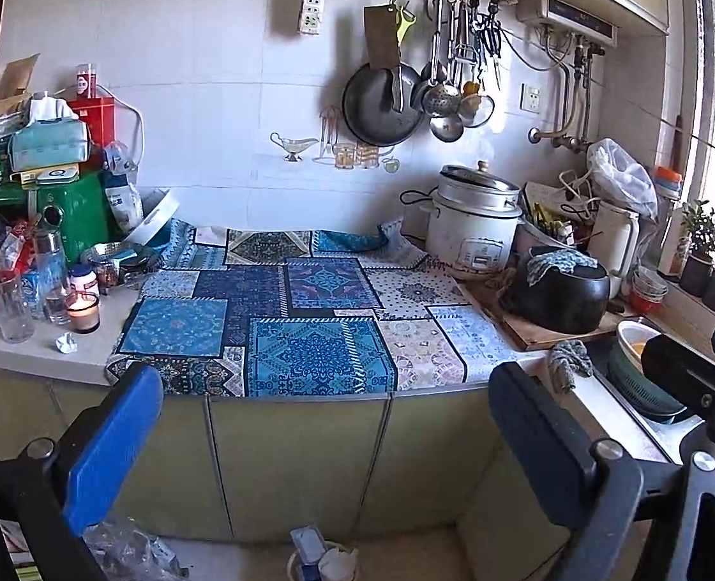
Where along the depth axis is the point at (x=233, y=547), counting from the camera?
Answer: Approx. 37.2 in
Quick one: depth of the point at (x=327, y=336)?
Answer: Approx. 28.9 in
Which one is less deep in the scene, the point at (x=492, y=509) or the point at (x=55, y=193)?
Answer: The point at (x=55, y=193)
what depth is the point at (x=533, y=352) at
Answer: Approx. 29.2 in
How much distance separates the camera from the point at (x=119, y=8)?
Answer: Approx. 27.2 in
